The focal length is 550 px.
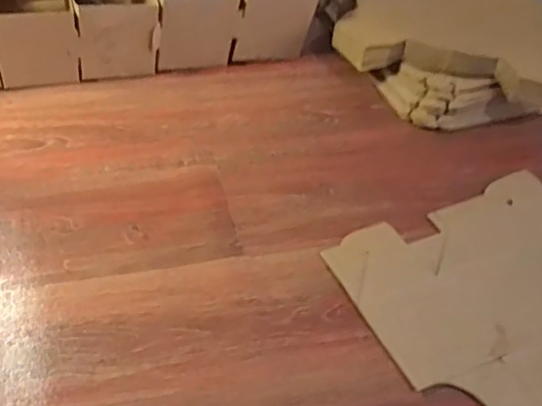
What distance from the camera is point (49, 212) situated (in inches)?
21.03

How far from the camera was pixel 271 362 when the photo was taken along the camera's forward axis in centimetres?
46.9

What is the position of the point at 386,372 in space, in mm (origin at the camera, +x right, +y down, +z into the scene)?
(99, 149, 485)

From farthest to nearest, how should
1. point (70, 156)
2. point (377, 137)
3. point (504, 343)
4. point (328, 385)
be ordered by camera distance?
point (377, 137)
point (70, 156)
point (504, 343)
point (328, 385)

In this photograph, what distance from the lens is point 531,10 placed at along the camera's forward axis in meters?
0.79

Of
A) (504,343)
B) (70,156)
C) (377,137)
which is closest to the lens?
(504,343)

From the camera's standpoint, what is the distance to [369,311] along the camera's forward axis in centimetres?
52.0

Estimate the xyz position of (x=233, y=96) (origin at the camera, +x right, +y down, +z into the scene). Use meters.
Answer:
(-0.051, -0.127, 0.702)

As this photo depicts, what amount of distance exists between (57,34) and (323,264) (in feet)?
1.29

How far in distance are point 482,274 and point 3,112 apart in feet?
1.78

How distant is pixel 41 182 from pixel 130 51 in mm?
205

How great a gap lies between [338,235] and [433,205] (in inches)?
4.63

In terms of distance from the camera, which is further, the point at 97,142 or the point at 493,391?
the point at 97,142

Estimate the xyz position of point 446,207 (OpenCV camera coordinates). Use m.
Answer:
(0.177, 0.009, 0.623)

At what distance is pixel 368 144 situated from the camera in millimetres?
672

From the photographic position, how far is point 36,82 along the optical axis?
25.64 inches

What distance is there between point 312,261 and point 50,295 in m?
0.25

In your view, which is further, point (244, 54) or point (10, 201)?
point (244, 54)

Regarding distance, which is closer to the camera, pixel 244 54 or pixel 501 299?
pixel 501 299

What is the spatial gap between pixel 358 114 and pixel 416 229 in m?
0.18

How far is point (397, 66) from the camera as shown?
72.9cm

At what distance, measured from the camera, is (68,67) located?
0.65m

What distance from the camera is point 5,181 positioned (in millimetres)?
551
